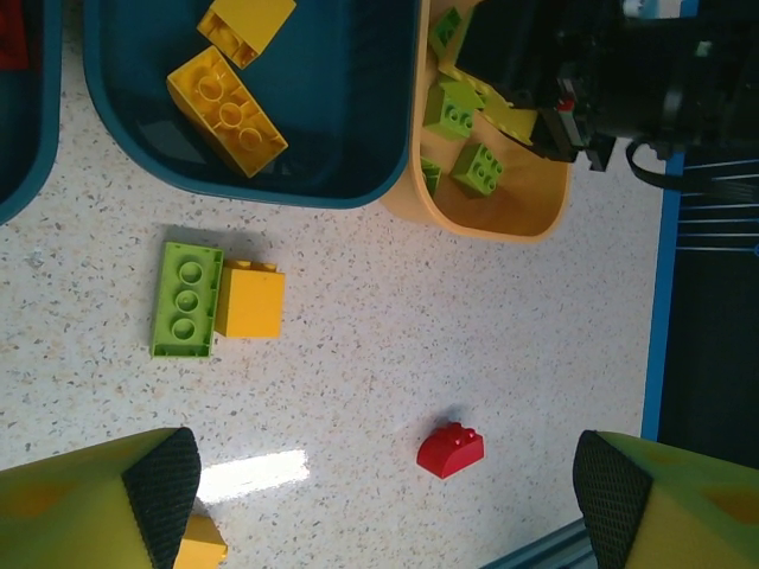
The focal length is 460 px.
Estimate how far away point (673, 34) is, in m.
0.208
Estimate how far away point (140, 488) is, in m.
0.072
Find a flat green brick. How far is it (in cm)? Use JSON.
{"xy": [185, 300], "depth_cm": 25.9}
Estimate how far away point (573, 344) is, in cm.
49.8
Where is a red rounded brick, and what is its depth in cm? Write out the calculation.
Pixel: (451, 448)
Edges: (419, 465), (477, 433)
Apparent size = sqrt((477 - 419)^2 + (465 - 433)^2) = 66 px
True size ≈ 5.4 cm
Distance from the camera = focal length * true size / apparent size = 460 * 5.4 / 66 = 37.6 cm
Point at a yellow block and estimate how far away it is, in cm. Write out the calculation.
Pixel: (250, 300)
Edges: (247, 338), (254, 263)
Apparent size = sqrt((254 - 247)^2 + (338 - 263)^2) = 75 px
True size ≈ 4.3 cm
Distance from the camera = focal length * true size / apparent size = 460 * 4.3 / 75 = 26.4 cm
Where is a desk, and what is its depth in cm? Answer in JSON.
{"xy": [391, 357], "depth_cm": 35.8}
